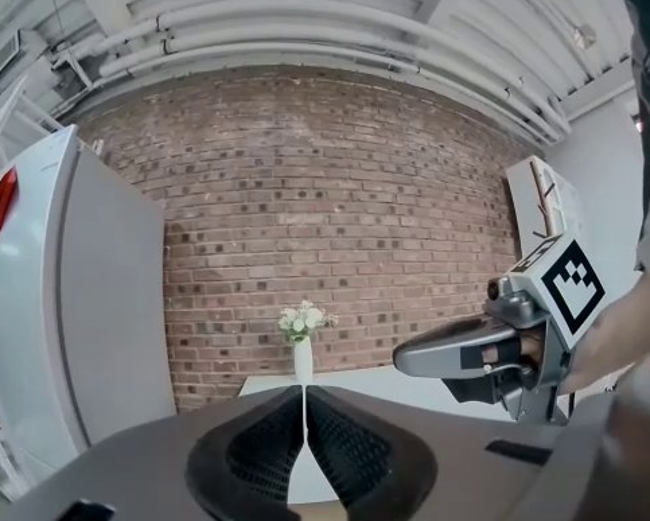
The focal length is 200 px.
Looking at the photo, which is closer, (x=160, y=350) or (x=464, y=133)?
(x=160, y=350)

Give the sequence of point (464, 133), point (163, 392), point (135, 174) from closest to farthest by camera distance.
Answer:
point (163, 392) < point (135, 174) < point (464, 133)

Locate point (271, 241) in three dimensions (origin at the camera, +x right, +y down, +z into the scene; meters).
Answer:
(-0.236, -0.086, 0.884)

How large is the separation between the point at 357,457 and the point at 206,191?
1.065m

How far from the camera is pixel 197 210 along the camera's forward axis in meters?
0.840

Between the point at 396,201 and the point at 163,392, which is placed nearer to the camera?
the point at 163,392

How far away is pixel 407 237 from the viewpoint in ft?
3.364

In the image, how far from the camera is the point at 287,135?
38.79 inches

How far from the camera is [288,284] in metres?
0.872

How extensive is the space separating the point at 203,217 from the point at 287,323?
0.619 meters

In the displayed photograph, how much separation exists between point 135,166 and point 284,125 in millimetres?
838

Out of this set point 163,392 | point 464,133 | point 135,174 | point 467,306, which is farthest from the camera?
point 464,133

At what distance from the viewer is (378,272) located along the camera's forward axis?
0.965 m

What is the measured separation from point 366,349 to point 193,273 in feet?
2.860

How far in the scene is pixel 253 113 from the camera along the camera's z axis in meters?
0.974

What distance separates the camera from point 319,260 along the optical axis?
0.915 metres

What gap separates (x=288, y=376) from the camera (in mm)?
795

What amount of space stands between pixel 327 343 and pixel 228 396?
52.7 cm

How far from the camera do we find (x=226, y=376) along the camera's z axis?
0.753 m

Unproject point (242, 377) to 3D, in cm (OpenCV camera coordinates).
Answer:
(-36.1, 51.7, 76.8)

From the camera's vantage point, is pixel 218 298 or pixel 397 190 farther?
pixel 397 190

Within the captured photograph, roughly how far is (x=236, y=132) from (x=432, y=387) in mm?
1473

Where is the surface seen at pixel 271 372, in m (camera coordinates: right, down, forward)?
(-0.234, 0.494, 0.797)
